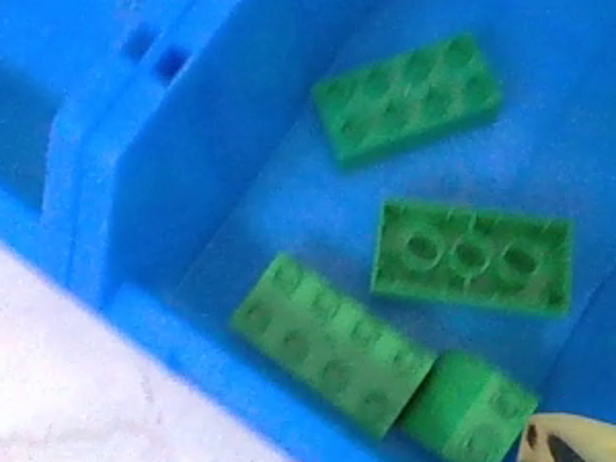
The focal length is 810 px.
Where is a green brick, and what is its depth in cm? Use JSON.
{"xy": [296, 317], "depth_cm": 27.4}
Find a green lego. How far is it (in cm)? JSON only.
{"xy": [438, 253], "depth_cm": 27.4}
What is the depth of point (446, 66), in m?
0.299
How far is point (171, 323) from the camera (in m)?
0.247
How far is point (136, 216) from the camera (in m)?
0.233
